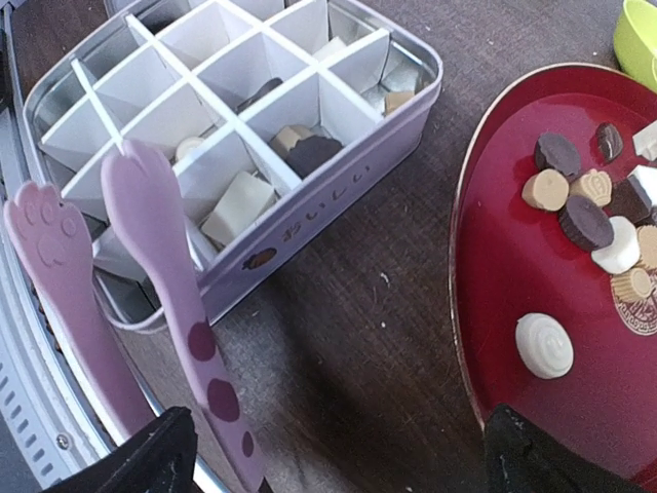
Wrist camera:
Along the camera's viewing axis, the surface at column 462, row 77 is 8.0 inches out.
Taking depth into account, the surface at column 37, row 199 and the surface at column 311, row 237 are 5.0 inches apart.
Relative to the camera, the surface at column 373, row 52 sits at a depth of 6.2 inches.
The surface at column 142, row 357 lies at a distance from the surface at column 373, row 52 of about 7.9 inches.
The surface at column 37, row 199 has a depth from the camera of 3.8 inches.
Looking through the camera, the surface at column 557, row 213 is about 6.7 inches away.
